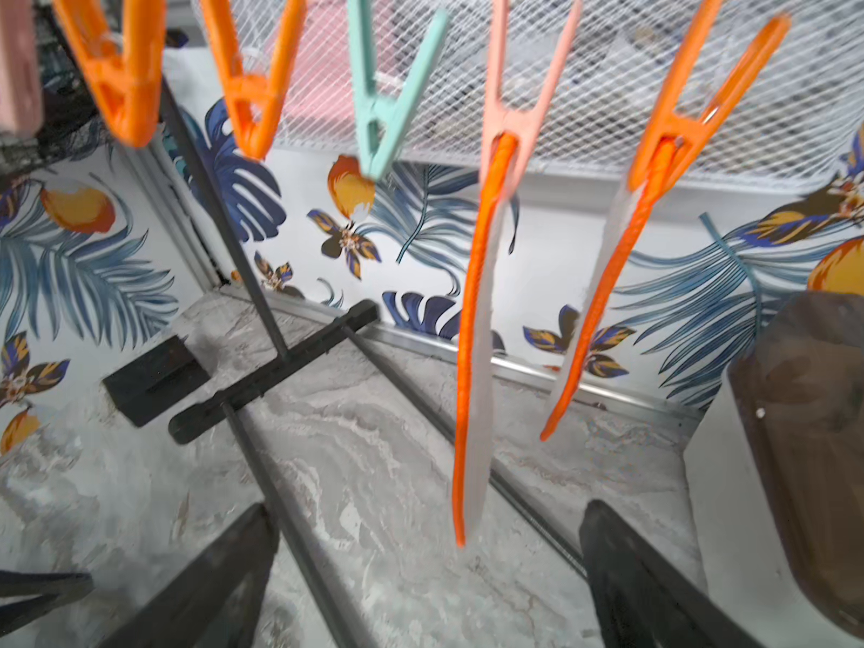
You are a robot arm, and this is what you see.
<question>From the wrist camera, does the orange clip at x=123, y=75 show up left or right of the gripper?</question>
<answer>Left</answer>
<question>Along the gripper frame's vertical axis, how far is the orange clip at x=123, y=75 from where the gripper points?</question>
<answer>Up: 4.0 inches</answer>
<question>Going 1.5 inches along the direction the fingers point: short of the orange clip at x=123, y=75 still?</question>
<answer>Yes</answer>
